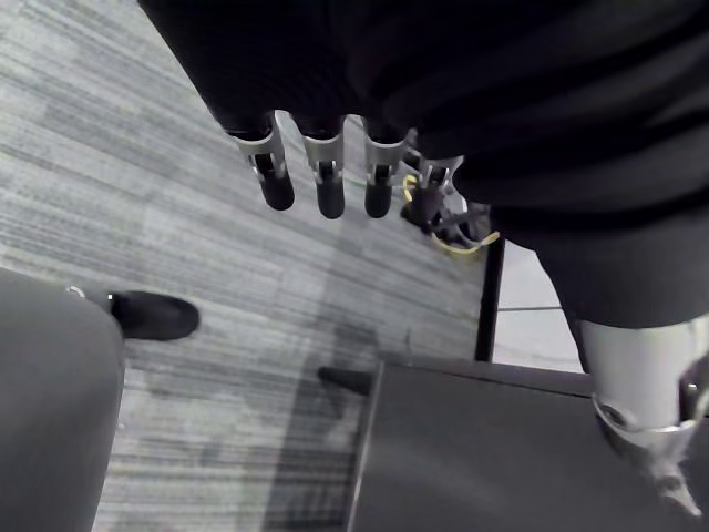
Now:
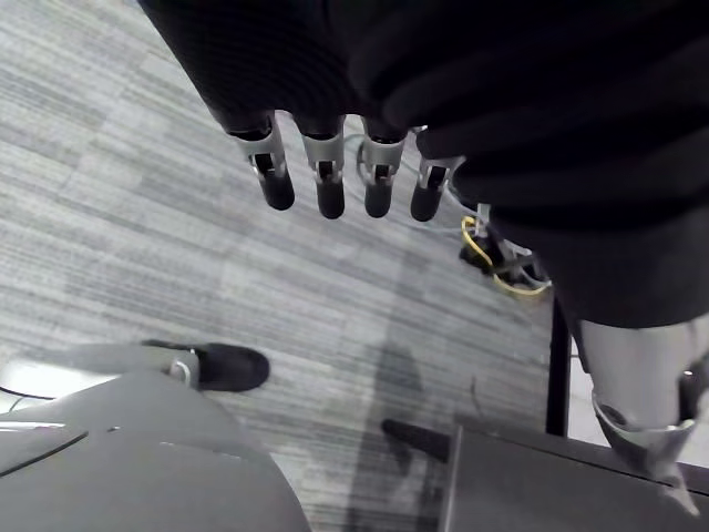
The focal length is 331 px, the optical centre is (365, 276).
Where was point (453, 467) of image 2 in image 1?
[373, 398]
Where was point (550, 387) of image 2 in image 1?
[478, 338]
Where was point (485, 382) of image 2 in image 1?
[419, 334]
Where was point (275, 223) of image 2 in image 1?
[204, 168]
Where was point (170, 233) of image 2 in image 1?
[80, 171]
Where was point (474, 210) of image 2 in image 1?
[417, 169]
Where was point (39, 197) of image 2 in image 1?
out of view
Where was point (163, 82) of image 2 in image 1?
[71, 1]
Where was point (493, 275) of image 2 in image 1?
[431, 234]
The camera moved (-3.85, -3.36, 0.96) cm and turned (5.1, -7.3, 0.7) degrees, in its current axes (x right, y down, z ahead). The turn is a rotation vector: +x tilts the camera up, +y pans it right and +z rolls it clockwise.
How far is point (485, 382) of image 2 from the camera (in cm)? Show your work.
Match in image 1: (419, 334)
Lens distortion: small
With the camera's turn undone = (419, 334) rotated by (-5.1, 7.3, -0.7) degrees = (466, 366)
Parallax in x = 466 - 485 = -19 px
Pixels from centre = 466 - 365 = 101 px
Depth = (focal length · move right - pixels from centre · move ahead) / parallax = (331 · (-3.85) - 101 · 0.96) / (-19) = (-1274.35 - 96.96) / (-19) = -1371.31 / (-19) = 72.2 cm
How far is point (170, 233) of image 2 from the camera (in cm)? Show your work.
Match in image 1: (80, 171)
Lens distortion: small
With the camera's turn undone = (80, 171) rotated by (-5.1, 7.3, -0.7) degrees = (151, 213)
Parallax in y = 213 - 233 = -20 px
Pixels from centre = 213 - 276 = -63 px
Depth = (focal length · move down - pixels from centre · move ahead) / parallax = (331 · (-3.36) - (-63) · 0.96) / (-20) = (-1112.16 - (-60.48)) / (-20) = -1051.68 / (-20) = 52.6 cm
